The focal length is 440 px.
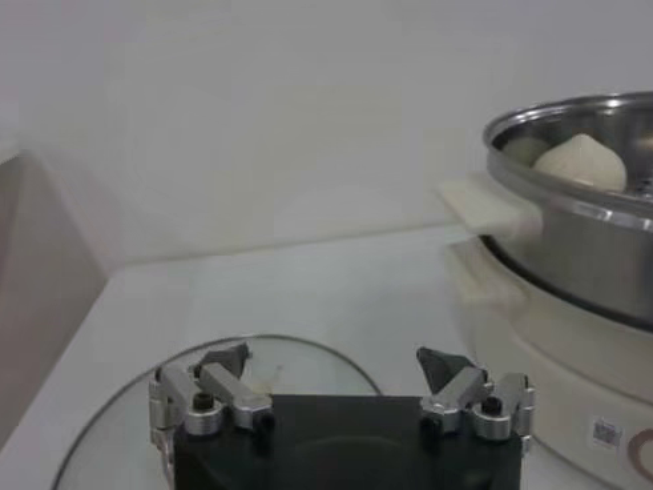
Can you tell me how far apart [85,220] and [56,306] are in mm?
174

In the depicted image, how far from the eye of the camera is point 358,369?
42.7cm

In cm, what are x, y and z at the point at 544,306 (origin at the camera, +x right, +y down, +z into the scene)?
(14.5, 4.1, 29.3)

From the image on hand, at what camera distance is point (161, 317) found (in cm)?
53.7

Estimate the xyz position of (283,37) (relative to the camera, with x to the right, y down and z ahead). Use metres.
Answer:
(-0.053, -0.257, 0.542)

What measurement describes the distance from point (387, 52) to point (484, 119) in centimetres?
16.5

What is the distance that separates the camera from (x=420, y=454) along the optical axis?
5.22 inches

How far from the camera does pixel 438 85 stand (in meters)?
0.583

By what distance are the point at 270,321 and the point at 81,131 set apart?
1.187 ft

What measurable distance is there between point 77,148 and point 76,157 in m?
0.014

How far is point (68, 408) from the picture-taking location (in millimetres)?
424

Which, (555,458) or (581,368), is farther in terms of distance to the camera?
(555,458)

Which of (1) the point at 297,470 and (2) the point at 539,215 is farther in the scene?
(2) the point at 539,215

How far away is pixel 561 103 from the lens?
1.303ft

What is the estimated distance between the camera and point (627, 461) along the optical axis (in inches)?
11.31

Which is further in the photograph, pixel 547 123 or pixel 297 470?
pixel 547 123

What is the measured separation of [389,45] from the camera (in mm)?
555

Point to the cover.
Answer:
(144,400)
